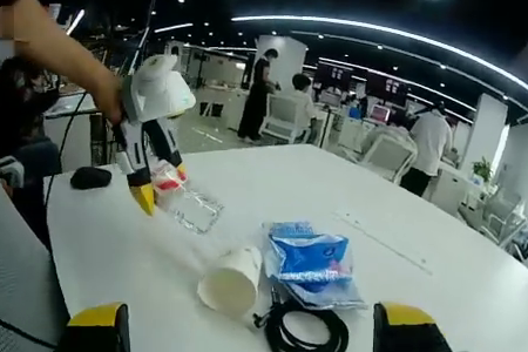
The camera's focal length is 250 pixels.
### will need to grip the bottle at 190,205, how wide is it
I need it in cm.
I'd estimate 4.8 cm.

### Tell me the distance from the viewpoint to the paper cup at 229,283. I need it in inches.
It's 10.4 in away.

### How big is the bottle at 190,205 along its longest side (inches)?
My estimate is 3.9 in.

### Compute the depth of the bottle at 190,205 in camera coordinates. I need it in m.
0.313 m or so.

